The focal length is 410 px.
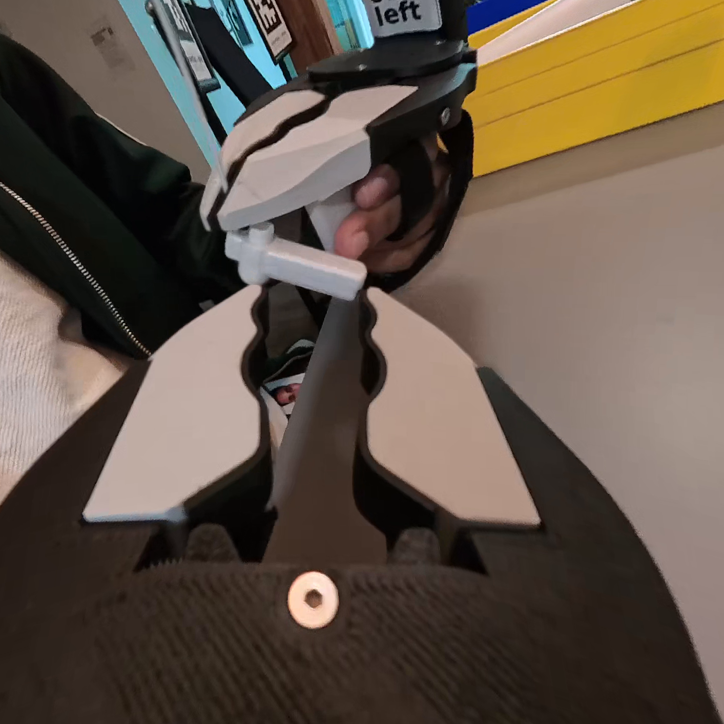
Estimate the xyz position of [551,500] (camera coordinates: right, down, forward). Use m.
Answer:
(0.030, 0.021, 0.074)

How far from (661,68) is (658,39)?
0.079 ft

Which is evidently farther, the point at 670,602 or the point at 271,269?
the point at 271,269

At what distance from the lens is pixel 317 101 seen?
0.154 meters

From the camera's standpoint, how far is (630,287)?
247mm

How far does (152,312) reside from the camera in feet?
1.012

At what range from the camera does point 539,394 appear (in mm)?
217

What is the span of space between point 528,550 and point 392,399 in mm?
34

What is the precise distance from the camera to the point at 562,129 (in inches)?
14.98

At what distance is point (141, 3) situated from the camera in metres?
2.953

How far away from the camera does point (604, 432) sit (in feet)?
0.637

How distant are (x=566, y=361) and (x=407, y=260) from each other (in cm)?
9.6

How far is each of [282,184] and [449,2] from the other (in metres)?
0.133

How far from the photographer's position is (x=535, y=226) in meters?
0.324

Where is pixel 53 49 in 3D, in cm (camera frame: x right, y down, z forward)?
(-257.7, -260.3, 286.7)

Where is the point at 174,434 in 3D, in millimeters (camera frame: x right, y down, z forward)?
(-35, 13, 75)

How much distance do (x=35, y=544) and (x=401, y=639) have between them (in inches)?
2.03

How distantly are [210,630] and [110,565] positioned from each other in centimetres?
1.9

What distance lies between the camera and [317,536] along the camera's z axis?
7.90 inches
